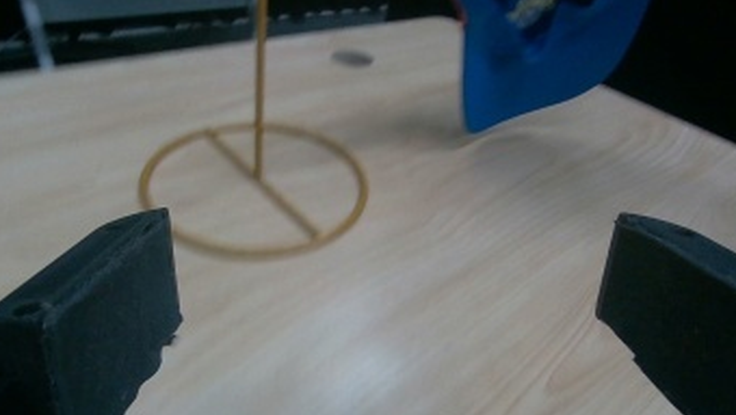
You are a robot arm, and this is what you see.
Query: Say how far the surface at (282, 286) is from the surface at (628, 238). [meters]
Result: Best guess: 0.203 m.
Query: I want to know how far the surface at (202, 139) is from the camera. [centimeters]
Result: That's 37.0 cm.
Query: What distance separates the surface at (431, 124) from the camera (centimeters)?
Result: 45.0 cm from the camera.
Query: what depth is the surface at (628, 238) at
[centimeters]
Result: Roughly 9.0 cm from the viewpoint.
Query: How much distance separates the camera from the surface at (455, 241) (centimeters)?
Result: About 31.9 cm from the camera.
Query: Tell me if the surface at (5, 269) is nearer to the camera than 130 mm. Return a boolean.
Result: False
